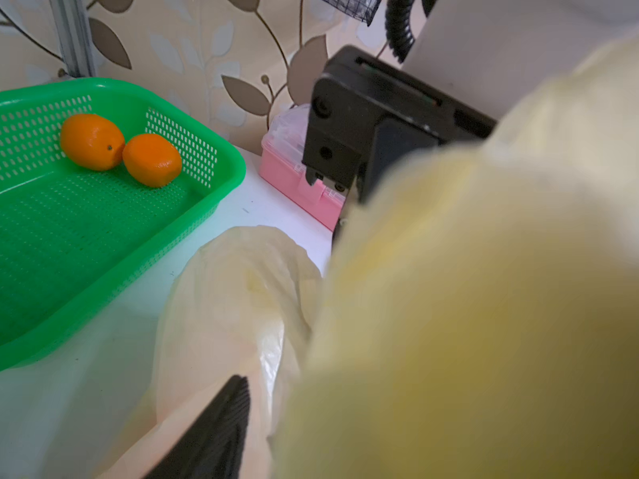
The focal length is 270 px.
Check whether the green basket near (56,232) lies right of the TCP. (Y/N)
N
What is the depth gap between the gripper fingertips and the green basket, along the approach direction only? Measure in centimeters. Number only.
24.5
